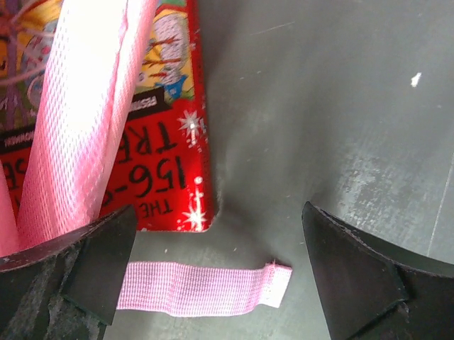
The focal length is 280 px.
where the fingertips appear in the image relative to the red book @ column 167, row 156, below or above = below
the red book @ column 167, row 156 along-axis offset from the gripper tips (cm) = 1.4
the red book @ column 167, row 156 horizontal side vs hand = left
